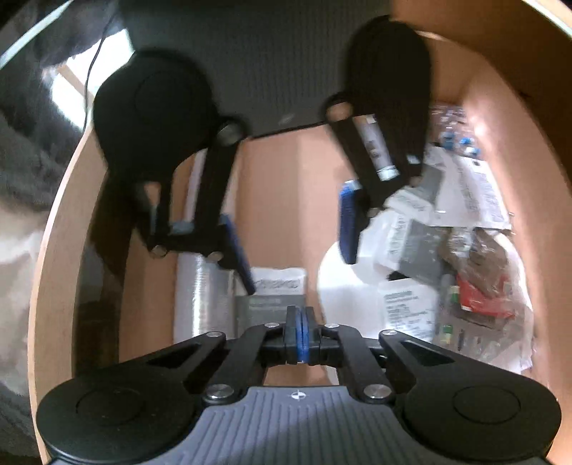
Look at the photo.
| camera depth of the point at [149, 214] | 94 mm |
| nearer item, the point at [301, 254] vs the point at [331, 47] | the point at [331, 47] |
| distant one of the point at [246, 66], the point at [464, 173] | the point at [464, 173] |
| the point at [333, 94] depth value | 77 mm |
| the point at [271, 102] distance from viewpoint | 75 mm |
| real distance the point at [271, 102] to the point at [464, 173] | 218 mm |
